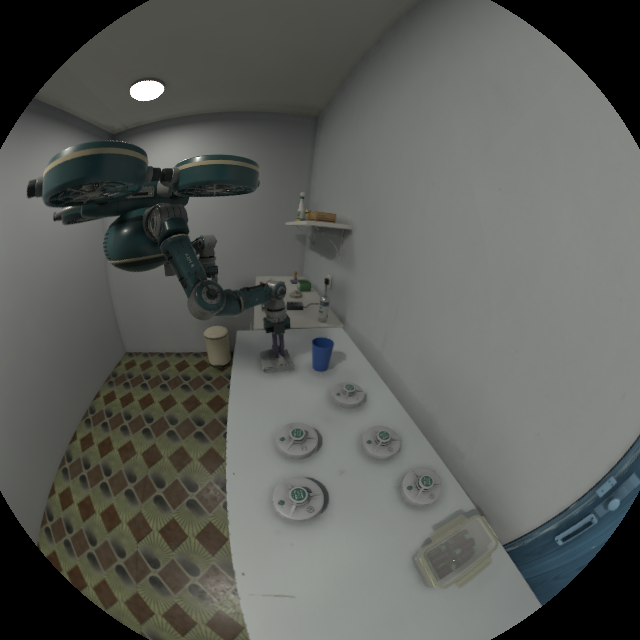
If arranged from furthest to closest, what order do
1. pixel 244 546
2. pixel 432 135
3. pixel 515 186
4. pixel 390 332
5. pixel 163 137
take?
1. pixel 163 137
2. pixel 390 332
3. pixel 432 135
4. pixel 515 186
5. pixel 244 546

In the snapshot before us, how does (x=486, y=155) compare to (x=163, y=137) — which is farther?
(x=163, y=137)

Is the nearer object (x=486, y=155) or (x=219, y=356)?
(x=486, y=155)

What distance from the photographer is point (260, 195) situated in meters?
1.772

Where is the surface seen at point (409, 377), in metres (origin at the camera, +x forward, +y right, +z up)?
(0.655, 0.291, -0.187)

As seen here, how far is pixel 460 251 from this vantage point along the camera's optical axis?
0.439m

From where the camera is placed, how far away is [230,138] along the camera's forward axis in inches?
56.37

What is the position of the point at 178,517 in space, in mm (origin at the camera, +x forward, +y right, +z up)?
(686, -808, -1127)

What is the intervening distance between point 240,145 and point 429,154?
1875mm

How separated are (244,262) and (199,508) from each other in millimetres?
2054

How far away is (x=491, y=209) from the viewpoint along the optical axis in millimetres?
328

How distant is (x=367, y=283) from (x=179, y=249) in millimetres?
734

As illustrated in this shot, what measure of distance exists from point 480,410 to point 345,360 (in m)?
0.512

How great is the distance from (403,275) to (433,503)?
655 millimetres

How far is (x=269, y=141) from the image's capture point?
5.078ft

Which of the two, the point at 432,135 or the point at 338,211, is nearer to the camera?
the point at 432,135

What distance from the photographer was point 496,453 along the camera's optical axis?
30.8 centimetres

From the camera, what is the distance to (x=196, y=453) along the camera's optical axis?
44.95 inches

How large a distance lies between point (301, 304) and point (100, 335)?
218.8 centimetres

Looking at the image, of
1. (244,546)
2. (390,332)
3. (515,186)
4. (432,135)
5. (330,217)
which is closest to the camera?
(244,546)

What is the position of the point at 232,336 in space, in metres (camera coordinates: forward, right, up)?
(2.290, -0.971, -0.183)

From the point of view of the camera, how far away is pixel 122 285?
65.87 inches

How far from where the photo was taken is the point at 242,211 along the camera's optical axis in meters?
1.792
